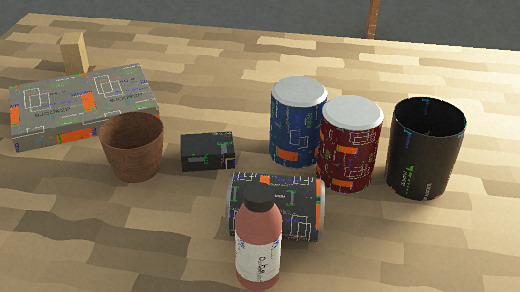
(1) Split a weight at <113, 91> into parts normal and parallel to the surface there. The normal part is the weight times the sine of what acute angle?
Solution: 90°
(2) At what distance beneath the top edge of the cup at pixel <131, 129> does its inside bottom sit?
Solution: 62 mm
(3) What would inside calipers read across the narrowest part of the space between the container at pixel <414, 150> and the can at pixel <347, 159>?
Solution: 14 mm
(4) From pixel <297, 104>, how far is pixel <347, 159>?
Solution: 91 mm
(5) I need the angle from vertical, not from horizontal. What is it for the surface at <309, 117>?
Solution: 0°
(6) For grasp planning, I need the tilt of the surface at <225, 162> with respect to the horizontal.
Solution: 90°
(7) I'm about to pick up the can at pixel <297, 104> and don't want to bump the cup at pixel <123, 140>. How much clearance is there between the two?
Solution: 143 mm
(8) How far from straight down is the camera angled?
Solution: 52°
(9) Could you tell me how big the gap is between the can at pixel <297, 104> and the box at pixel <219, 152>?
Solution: 51 mm
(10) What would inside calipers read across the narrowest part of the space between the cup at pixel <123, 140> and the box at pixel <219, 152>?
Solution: 25 mm
